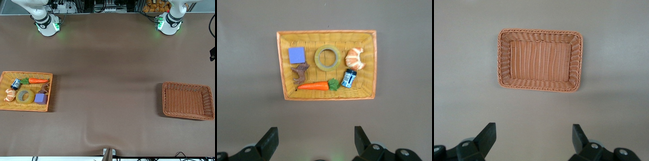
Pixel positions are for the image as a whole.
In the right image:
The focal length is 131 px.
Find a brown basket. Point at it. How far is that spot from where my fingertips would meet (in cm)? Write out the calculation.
Where the fingertips would meet: pixel (534, 131), depth ≈ 16.4 cm
Brown basket: pixel (501, 57), depth ≈ 55.2 cm
Forward = object depth - fingertip depth = 55.2 - 16.4 = 38.8 cm
Right of the fingertips ≈ -16.3 cm
Down from the fingertips ≈ -16.8 cm
Distance = sqrt(forward^2 + right^2 + down^2) = sqrt(38.8^2 + (-16.3)^2 + (-16.8)^2) = 45.3 cm
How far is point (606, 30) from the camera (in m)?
0.553
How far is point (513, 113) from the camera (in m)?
0.627
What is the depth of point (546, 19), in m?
0.566
